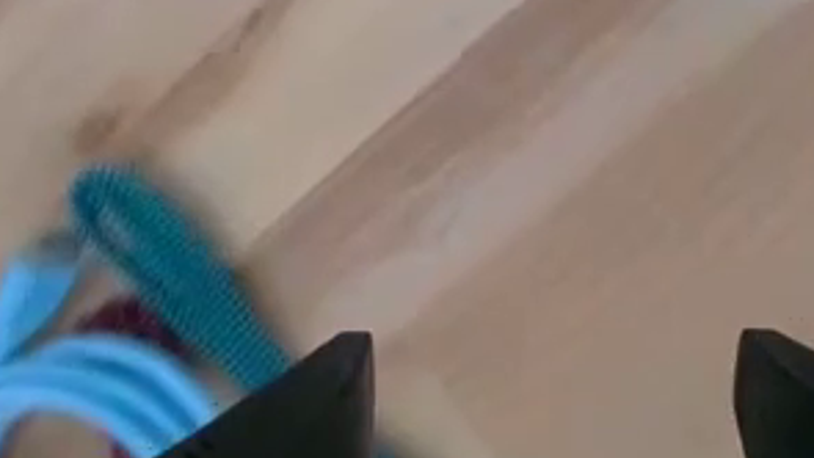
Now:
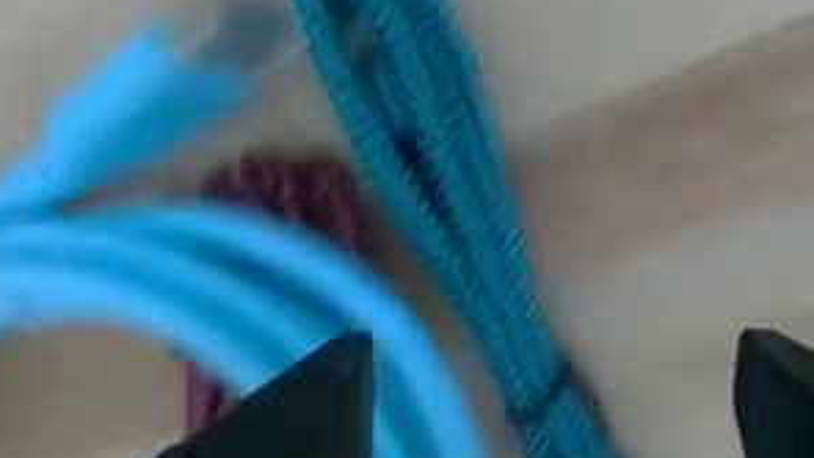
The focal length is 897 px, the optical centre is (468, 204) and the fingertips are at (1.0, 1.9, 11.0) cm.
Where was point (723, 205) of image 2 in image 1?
[355, 263]
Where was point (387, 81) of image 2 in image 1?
[139, 259]
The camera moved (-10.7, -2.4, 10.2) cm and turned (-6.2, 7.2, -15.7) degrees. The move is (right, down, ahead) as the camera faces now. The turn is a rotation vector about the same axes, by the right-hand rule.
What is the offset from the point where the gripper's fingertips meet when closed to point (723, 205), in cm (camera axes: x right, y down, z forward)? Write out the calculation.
In image 1: (355, 263)
Lens distortion: small
With the camera's turn undone = (355, 263) rotated by (6.2, -7.2, 15.7) degrees = (240, 118)
Shift in x = 240 - 723 = -483 px
Pixels from centre = 240 - 468 = -228 px
Depth = (focal length · move right - pixels from centre · move ahead) / shift = (897 · (-10.7) - (-228) · 10.2) / (-483) = (-9597.9 - (-2325.6)) / (-483) = -7272.3 / (-483) = 15.1 cm
Right of the camera = (x - centre x) · depth / focal length = (723 - 468) · 15.1 / 897 = 4.3 cm
Down from the camera = (y - centre y) · depth / focal length = (205 - 204) · 15.1 / 897 = 0.0 cm
From the fingertips = (right, down, depth) - fingertips = (4.3, 0.0, 15.1) - (1.0, 1.9, 11.0) = (3.3, -1.9, 4.1) cm
Between the fingers? no
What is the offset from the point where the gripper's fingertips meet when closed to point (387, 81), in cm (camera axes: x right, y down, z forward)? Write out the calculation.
In image 1: (139, 259)
Lens distortion: small
With the camera's turn undone = (139, 259) rotated by (6.2, -7.2, 15.7) degrees = (14, 50)
Shift in x = 14 - 387 = -373 px
Pixels from centre = 14 - 468 = -454 px
Depth = (focal length · move right - pixels from centre · move ahead) / shift = (897 · (-10.7) - (-454) · 10.2) / (-373) = (-9597.9 - (-4630.8)) / (-373) = -4967.1 / (-373) = 13.3 cm
Right of the camera = (x - centre x) · depth / focal length = (387 - 468) · 13.3 / 897 = -1.2 cm
Down from the camera = (y - centre y) · depth / focal length = (81 - 204) · 13.3 / 897 = -1.8 cm
From the fingertips = (right, down, depth) - fingertips = (-1.2, -1.8, 13.3) - (1.0, 1.9, 11.0) = (-2.2, -3.7, 2.3) cm
Between the fingers? no
